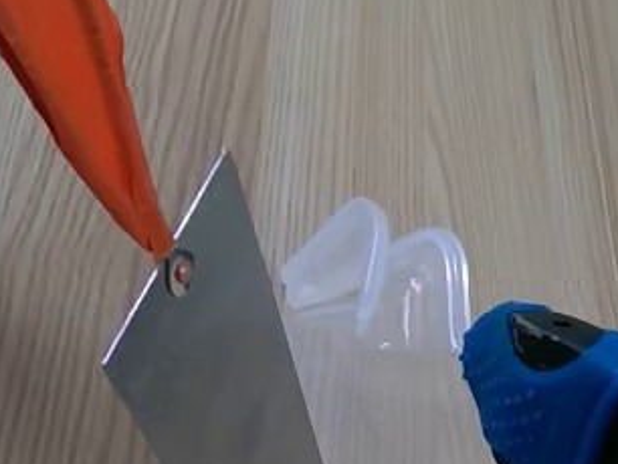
Q1. Guess how far the spot at pixel (507, 120) is from the lens. In centimetres, please. Leave out the unit.
A1. 38.2

Q2. Is the spot at pixel (554, 111) at a shallower depth than the spot at pixel (83, 190)? (Y/N)
A2. N

Q3. The spot at pixel (156, 333) and the spot at pixel (136, 360): distance? In centimetres, please. Leave out the unit.
A3. 0.6

Q4. What's the length of the vector from the spot at pixel (554, 111) to the spot at pixel (83, 190)? In centimetres, please. Leave out the unit.
A4. 24.5

Q5. Is the spot at pixel (584, 243) nearer than 70 cm to the camera or not? (Y/N)
A5. Y

Q6. If I'm looking through this camera, how far away is the spot at pixel (136, 360)? In centimetres, please. Leave out the unit.
A6. 10.8

Q7. From the camera, how far is the spot at pixel (122, 295)? In centimetres, please. Leave out the unit.
A7. 24.7

